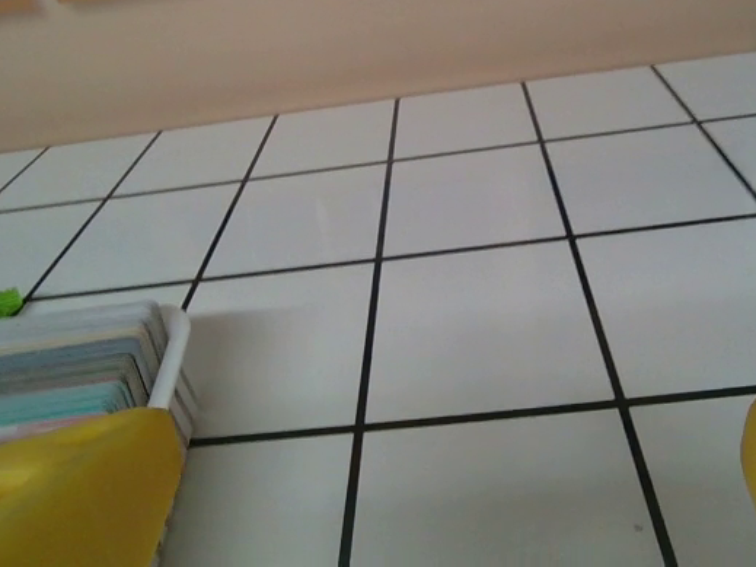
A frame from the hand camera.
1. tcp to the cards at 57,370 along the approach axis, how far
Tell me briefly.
Something like 79 mm.
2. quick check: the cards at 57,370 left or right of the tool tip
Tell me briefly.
Left.
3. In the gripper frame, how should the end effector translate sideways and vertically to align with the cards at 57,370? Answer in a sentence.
The gripper should go 130 mm to the left and 56 mm down.
